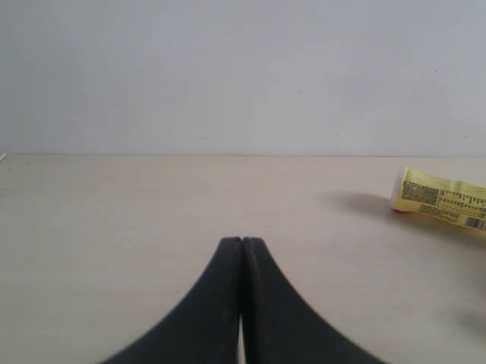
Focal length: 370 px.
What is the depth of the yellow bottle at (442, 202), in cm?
50.2
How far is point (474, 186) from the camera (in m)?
0.502
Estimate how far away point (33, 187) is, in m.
0.598
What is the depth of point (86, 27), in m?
0.597
